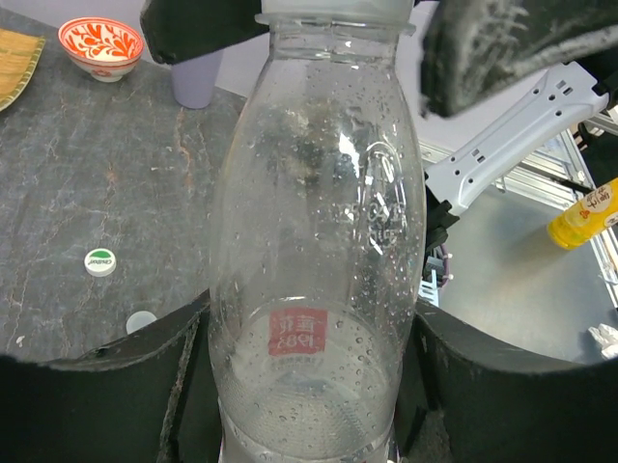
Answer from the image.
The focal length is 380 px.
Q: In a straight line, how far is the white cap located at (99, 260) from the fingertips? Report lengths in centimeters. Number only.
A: 37.4
